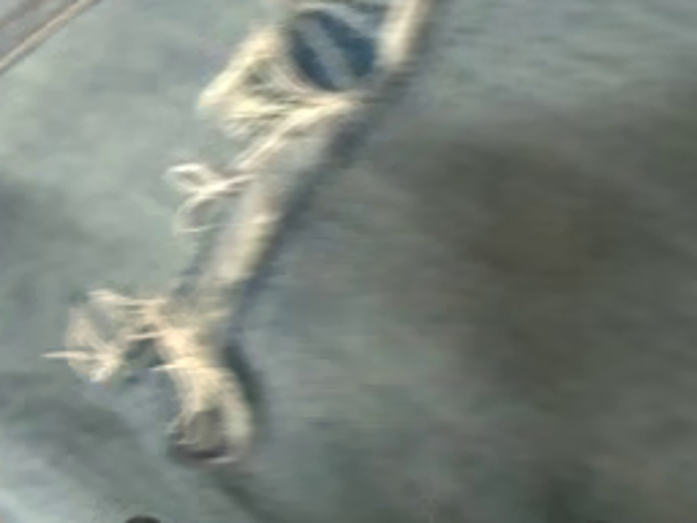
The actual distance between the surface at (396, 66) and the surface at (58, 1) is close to 8.8 cm.
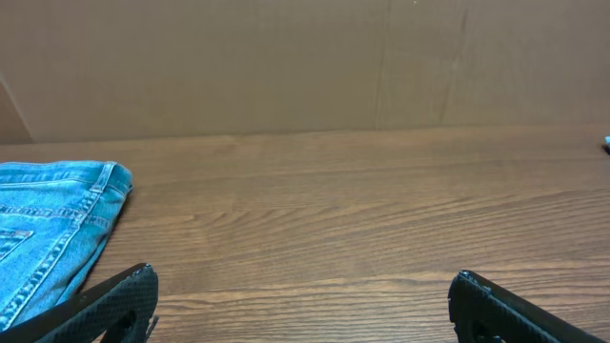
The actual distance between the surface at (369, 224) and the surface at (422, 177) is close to 15.0 cm.
